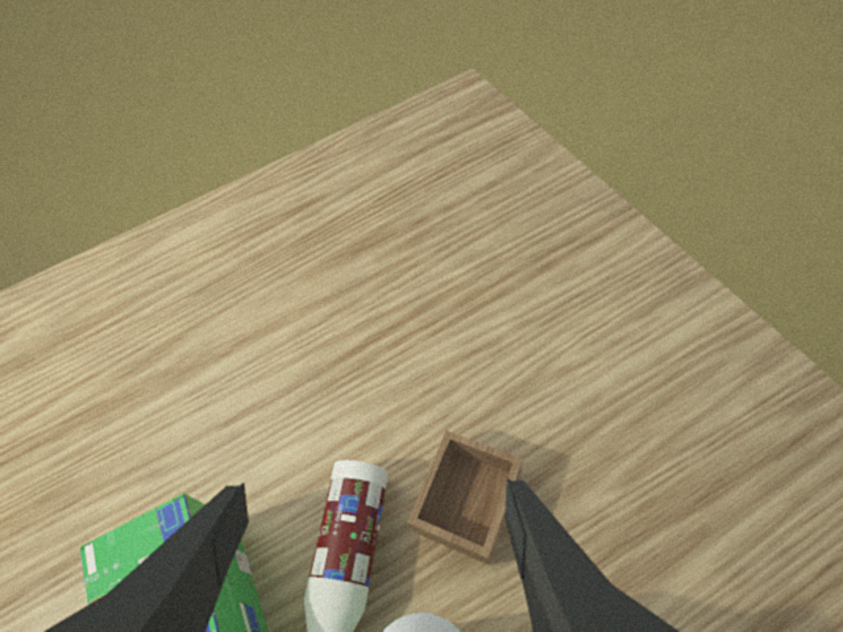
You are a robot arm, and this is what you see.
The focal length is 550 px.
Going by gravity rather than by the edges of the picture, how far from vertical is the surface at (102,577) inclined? 90 deg
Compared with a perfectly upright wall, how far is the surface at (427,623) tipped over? 26 deg
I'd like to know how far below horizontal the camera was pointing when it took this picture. 57 deg
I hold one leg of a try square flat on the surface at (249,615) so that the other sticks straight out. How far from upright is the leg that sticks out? 90 deg
